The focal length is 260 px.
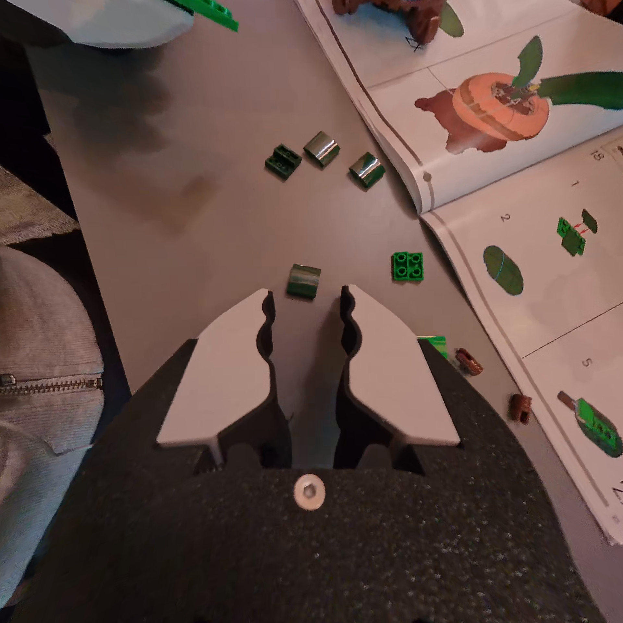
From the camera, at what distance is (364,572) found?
4.0 centimetres

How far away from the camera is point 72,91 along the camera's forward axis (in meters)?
0.164

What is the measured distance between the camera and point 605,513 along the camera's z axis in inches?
5.20

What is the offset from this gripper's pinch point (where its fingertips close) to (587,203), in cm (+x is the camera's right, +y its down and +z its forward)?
(16.9, -5.5, 1.5)

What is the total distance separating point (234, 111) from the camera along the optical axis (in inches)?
6.54

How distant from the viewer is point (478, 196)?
0.159 meters

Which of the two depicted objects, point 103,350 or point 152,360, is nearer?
point 152,360

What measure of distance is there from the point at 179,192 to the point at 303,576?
178 millimetres

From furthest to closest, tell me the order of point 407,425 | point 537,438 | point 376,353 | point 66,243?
1. point 66,243
2. point 537,438
3. point 376,353
4. point 407,425

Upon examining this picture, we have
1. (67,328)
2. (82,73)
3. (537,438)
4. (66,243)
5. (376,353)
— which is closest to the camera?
(376,353)

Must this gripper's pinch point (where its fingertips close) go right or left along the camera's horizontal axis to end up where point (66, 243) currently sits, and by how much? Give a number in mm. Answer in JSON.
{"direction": "left", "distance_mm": 261}

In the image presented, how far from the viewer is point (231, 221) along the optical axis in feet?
0.506

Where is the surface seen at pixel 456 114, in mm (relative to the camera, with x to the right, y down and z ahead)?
(89, -121, 160)

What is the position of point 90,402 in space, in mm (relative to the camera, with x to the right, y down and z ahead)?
(-160, 66, 190)

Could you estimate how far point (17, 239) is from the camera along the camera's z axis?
884 millimetres

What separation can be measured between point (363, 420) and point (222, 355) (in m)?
0.048

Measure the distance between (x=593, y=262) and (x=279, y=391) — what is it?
0.199 meters

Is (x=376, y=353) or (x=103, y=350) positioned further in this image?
(x=103, y=350)

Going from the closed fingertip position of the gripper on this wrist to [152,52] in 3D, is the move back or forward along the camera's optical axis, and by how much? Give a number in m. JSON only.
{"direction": "forward", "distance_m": 0.028}

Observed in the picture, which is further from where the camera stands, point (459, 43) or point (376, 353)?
point (459, 43)

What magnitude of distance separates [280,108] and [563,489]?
10.62 inches

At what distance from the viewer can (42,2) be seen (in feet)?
0.335

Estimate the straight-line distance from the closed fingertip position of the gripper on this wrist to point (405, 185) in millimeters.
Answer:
92

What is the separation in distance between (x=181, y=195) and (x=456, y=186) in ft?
0.534

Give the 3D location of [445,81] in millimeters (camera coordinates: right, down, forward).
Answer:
(87, -150, 171)

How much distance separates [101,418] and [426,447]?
0.237 m

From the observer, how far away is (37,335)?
0.584ft
